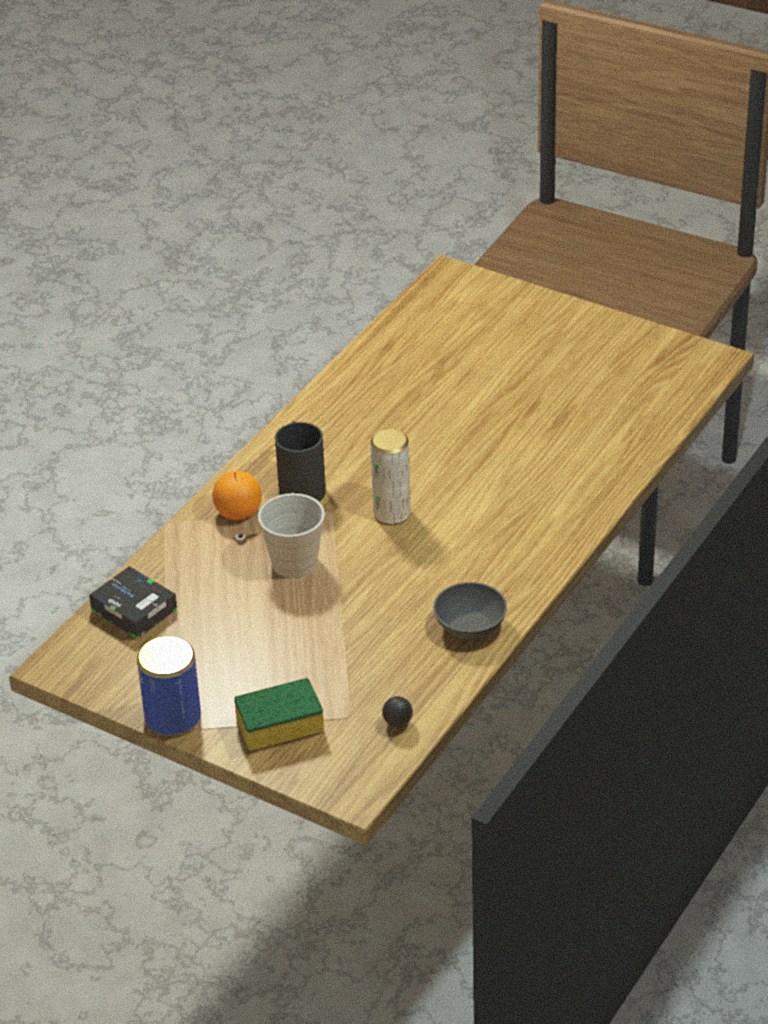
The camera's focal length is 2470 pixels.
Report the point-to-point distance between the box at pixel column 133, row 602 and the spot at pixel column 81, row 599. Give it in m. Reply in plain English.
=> Taking depth into account, the box at pixel column 133, row 602 and the spot at pixel column 81, row 599 are 1.04 meters apart.
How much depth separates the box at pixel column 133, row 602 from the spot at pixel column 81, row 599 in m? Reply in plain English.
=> From the viewpoint, the spot at pixel column 81, row 599 is farther than the box at pixel column 133, row 602 by approximately 1.02 meters.
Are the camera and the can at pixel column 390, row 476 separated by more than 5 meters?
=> nope
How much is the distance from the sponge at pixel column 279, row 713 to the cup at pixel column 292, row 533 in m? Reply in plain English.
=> Measured in 3D, the distance from the sponge at pixel column 279, row 713 to the cup at pixel column 292, row 533 is 0.37 meters.
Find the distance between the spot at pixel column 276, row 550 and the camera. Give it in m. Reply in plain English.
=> The estimated depth of the spot at pixel column 276, row 550 from the camera is 3.35 meters.
